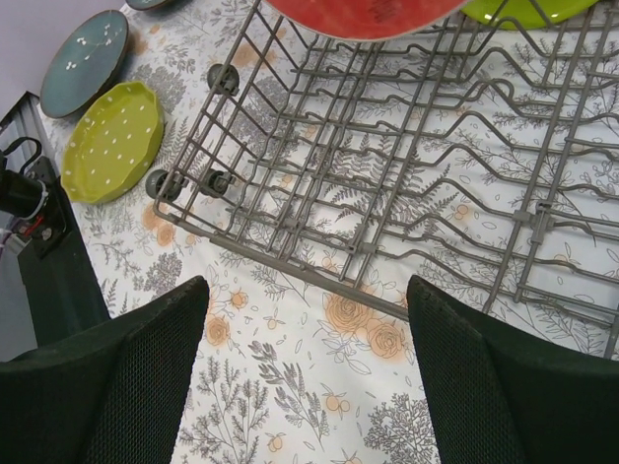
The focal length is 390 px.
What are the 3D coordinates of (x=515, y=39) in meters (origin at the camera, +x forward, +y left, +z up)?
(0.341, -0.183, 0.170)

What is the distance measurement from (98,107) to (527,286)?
62.0 centimetres

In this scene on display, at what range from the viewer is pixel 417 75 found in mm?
369

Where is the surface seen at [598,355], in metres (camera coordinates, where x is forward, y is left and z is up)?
(0.245, -0.185, -0.079)

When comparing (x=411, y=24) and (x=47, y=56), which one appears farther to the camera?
(x=47, y=56)

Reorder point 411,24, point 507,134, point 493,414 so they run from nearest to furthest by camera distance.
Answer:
point 493,414 < point 411,24 < point 507,134

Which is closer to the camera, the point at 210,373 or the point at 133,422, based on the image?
the point at 133,422

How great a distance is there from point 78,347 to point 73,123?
705mm

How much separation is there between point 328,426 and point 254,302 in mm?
130

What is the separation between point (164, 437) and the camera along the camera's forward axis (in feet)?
0.341

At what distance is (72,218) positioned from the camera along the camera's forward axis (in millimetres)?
568

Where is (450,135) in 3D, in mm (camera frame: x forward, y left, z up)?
(339, -124, 85)

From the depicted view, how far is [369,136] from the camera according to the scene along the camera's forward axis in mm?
376

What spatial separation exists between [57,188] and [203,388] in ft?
1.429

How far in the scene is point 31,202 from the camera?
57.4cm

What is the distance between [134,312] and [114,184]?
1.595ft

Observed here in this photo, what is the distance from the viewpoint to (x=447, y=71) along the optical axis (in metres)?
0.360

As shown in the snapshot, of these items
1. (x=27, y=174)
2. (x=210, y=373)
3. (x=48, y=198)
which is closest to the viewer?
(x=210, y=373)

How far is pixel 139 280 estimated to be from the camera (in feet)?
1.503

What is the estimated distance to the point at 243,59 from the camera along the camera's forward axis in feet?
1.654

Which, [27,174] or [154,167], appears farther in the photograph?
[27,174]

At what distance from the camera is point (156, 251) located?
46.1cm

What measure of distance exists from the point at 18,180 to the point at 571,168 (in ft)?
2.217
